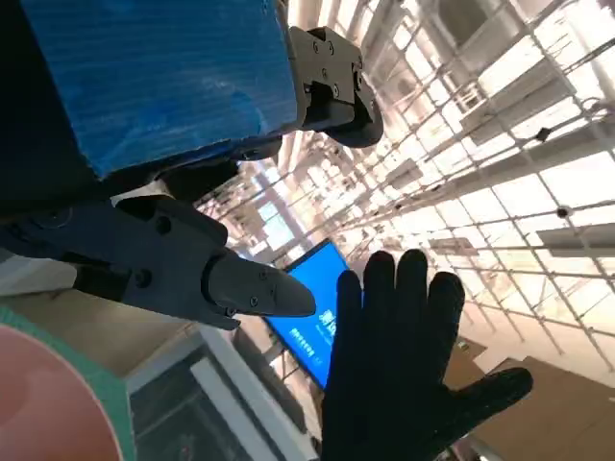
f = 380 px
(1) Pick the farther one: the spot at pixel (491, 223) or the spot at pixel (572, 55). Answer in a sentence.
Solution: Between the spot at pixel (491, 223) and the spot at pixel (572, 55), the object deeper in the scene is the spot at pixel (491, 223).
(2) Compare the spot at pixel (471, 368) with the spot at pixel (568, 396): which one is closer to the camera? Answer in a sentence.
Solution: Measured from the camera, the closer of the spot at pixel (471, 368) and the spot at pixel (568, 396) is the spot at pixel (568, 396).
(3) camera to the spot at pixel (188, 351) longer than camera to the spot at pixel (495, 72)?
Solution: No.
(4) How far is the spot at pixel (572, 55) away from the spot at pixel (188, 351)? Answer in a sentence.
Solution: Between the spot at pixel (572, 55) and the spot at pixel (188, 351), the distance is 2.78 m.
(5) Depth of the spot at pixel (267, 418) from the viewer? Answer in a sentence.
Solution: Seen from the camera, the spot at pixel (267, 418) lies at a depth of 1.08 m.
(6) Work out how far the spot at pixel (471, 368) is from the spot at pixel (267, 418). Answer in a sentence.
Solution: As the crow flies, the spot at pixel (471, 368) to the spot at pixel (267, 418) is 2.66 m.
(7) Measure the straight-line distance from the spot at pixel (568, 396) to the spot at pixel (491, 223). Answer in a sentence.
Solution: As the crow flies, the spot at pixel (568, 396) to the spot at pixel (491, 223) is 2.16 m.
